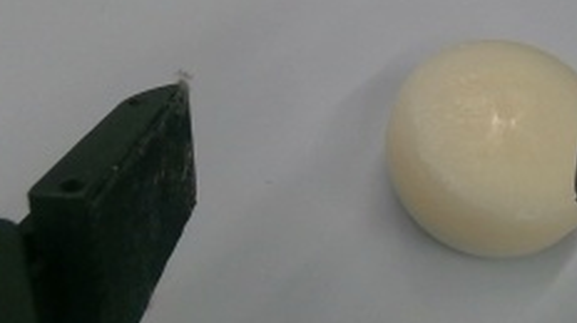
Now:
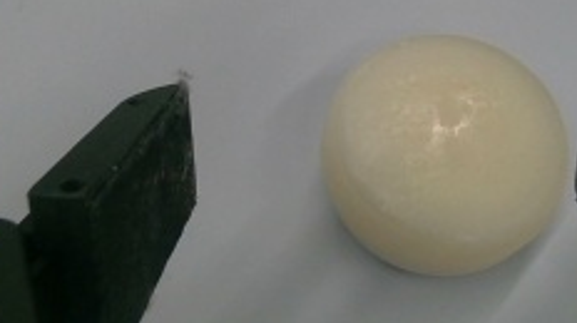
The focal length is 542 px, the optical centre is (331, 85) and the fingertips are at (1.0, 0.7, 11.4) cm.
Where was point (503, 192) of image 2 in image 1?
[557, 179]
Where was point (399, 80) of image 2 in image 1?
[460, 78]
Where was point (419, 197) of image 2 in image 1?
[480, 180]
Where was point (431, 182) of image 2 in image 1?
[492, 167]
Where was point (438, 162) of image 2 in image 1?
[498, 150]
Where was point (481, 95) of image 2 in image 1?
[533, 93]
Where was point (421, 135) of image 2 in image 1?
[482, 126]
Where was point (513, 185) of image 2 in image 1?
[565, 172]
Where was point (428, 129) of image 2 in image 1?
[487, 121]
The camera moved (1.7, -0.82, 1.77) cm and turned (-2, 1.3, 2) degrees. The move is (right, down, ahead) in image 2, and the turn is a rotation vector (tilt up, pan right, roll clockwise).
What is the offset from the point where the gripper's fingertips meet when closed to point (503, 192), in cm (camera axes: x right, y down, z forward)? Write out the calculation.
Match in image 1: (557, 179)
Lens distortion: small
Without the rotation = (557, 179) rotated by (2, -1.3, -2) degrees = (544, 151)
Parallax in x = 544 - 503 = 41 px
Pixels from centre = 544 - 331 = 213 px
Depth = (focal length × move right - pixels from centre × move ahead) / parallax = (542 × 1.7 - 213 × 1.77) / 41 = (921.4 - 377.01) / 41 = 544.39 / 41 = 13.3 cm
Right of the camera = (x - centre x) × depth / focal length = (503 - 331) × 13.3 / 542 = 4.2 cm
Down from the camera = (y - centre y) × depth / focal length = (192 - 85) × 13.3 / 542 = 2.6 cm
Offset = (right, down, depth) - fingertips = (4.2, 2.6, 13.3) - (1.0, 0.7, 11.4) = (3.2, 1.9, 1.9) cm
Between the fingers? no
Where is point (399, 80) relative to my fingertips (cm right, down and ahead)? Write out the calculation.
Match in image 1: (460, 78)
Lens distortion: small
Without the rotation = (460, 78) rotated by (2, -1.3, -2) degrees = (447, 55)
Parallax in x = 447 - 399 = 48 px
Pixels from centre = 447 - 331 = 116 px
Depth = (focal length × move right - pixels from centre × move ahead) / parallax = (542 × 1.7 - 116 × 1.77) / 48 = (921.4 - 205.32) / 48 = 716.08 / 48 = 14.9 cm
Right of the camera = (x - centre x) × depth / focal length = (399 - 331) × 14.9 / 542 = 1.9 cm
Down from the camera = (y - centre y) × depth / focal length = (80 - 85) × 14.9 / 542 = -0.1 cm
Offset = (right, down, depth) - fingertips = (1.9, -0.1, 14.9) - (1.0, 0.7, 11.4) = (0.9, -0.8, 3.5) cm
Between the fingers? no
